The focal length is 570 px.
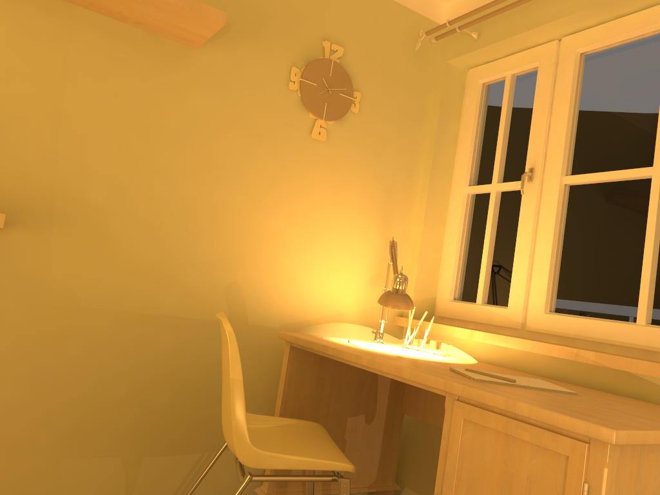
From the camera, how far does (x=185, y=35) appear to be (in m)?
2.06

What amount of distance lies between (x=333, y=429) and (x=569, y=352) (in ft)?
3.19

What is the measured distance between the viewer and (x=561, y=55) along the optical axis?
2.37 meters

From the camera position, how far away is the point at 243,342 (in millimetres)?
2298

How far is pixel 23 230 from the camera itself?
1.88 metres

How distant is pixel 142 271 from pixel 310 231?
28.6 inches

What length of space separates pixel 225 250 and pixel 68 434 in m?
0.84

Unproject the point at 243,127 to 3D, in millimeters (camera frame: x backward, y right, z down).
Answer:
(-2286, -347, -478)

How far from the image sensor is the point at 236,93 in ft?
7.45

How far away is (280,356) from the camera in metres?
2.39

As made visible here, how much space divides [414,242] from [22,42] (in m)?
1.79

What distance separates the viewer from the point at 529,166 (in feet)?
7.92

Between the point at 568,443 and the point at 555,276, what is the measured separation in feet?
3.86

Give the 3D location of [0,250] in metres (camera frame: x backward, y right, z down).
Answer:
(-1.84, -1.06, 0.01)

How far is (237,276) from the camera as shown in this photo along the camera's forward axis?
228 cm

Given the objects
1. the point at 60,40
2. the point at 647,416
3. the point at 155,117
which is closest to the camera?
the point at 647,416

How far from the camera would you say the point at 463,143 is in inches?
109

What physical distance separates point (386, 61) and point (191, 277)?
1350 mm

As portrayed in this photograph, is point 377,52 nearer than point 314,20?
No

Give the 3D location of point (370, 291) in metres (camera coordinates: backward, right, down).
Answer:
(-2.63, 0.19, 0.20)

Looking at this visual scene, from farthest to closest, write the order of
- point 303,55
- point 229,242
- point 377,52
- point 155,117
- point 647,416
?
point 377,52
point 303,55
point 229,242
point 155,117
point 647,416

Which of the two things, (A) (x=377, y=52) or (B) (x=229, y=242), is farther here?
(A) (x=377, y=52)

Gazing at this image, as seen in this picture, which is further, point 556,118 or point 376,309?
point 376,309
